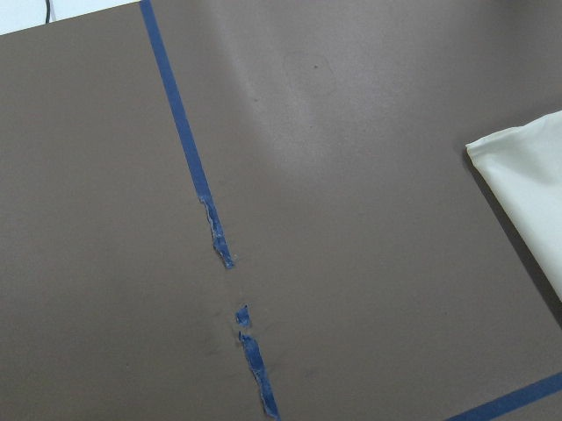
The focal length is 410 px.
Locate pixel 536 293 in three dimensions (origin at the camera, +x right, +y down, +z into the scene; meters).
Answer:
(0.182, 0.057, 0.290)

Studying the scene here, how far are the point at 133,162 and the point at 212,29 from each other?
140 mm

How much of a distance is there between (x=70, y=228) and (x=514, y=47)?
15.65 inches

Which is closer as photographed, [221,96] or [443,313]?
[443,313]

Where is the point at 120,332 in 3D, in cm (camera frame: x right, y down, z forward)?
(-10.9, 8.1, 27.6)

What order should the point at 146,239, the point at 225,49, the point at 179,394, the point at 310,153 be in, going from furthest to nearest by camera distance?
the point at 225,49, the point at 310,153, the point at 146,239, the point at 179,394

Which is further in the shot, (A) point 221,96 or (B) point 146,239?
(A) point 221,96

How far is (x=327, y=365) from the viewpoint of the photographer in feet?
0.893

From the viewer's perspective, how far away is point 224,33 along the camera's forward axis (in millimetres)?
356

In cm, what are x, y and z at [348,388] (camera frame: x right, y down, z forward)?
(4.4, 11.6, 26.8)

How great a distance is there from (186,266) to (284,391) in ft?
0.354

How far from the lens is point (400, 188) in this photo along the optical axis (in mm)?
314

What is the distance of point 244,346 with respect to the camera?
0.902 ft

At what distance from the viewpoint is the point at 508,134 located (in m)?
0.327

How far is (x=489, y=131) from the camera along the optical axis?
33.3cm

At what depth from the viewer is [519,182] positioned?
31.4 cm

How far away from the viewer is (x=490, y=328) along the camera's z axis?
0.282 metres

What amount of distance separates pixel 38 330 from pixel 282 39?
295mm

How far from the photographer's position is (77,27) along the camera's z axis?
355mm

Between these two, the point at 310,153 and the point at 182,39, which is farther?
the point at 182,39

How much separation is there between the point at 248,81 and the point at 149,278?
178 millimetres

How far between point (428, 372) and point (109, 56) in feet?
1.147

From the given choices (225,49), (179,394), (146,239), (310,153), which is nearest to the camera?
(179,394)
